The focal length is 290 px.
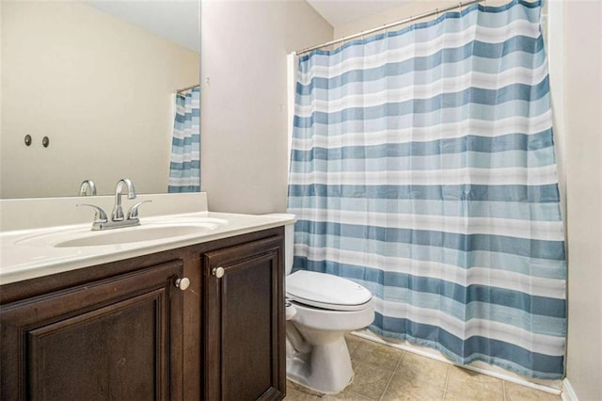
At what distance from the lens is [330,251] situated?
188cm

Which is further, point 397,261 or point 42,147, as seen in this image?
point 397,261

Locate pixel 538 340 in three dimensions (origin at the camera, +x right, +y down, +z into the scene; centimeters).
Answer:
(109, 64, 135)

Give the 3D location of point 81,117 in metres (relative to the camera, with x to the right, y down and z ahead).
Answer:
(-0.83, -0.31, 1.10)

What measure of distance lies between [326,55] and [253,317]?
1633mm

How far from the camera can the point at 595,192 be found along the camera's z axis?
40.4 inches

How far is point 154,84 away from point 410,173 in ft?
4.46

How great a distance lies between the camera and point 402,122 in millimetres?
1642

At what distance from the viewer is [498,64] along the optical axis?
1.42 m

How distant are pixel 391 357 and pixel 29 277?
1.66m

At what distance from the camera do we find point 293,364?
1.54 metres

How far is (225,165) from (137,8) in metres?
0.77

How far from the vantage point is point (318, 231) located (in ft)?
6.25

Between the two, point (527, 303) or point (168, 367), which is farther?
point (527, 303)

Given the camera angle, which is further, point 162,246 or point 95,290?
point 162,246

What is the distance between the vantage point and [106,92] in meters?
1.17

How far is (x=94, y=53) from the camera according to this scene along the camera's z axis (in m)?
1.12

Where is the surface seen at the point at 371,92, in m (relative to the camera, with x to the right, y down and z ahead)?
(0.41, -0.64, 1.73)

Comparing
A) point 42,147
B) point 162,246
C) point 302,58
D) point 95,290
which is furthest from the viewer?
point 302,58

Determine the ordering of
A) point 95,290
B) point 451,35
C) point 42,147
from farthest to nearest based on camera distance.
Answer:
point 451,35
point 42,147
point 95,290

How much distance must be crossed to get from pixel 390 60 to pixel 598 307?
1.43 m

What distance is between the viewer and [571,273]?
49.8 inches

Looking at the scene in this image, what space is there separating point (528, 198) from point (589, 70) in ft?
1.80
